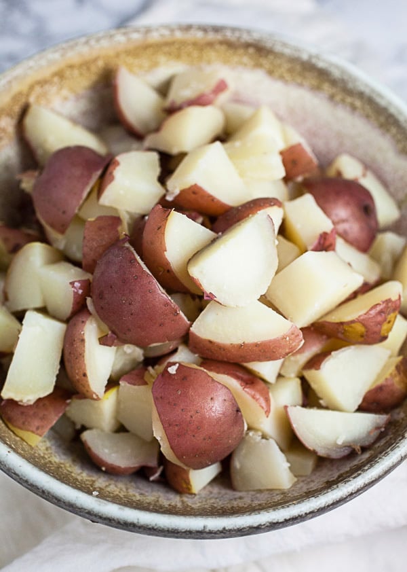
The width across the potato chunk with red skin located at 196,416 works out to 3.0 cm.
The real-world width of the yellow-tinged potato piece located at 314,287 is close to 2.3 cm.
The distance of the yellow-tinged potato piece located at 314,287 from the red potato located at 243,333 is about 3.2 cm.
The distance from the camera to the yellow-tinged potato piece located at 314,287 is 38.5 cm.
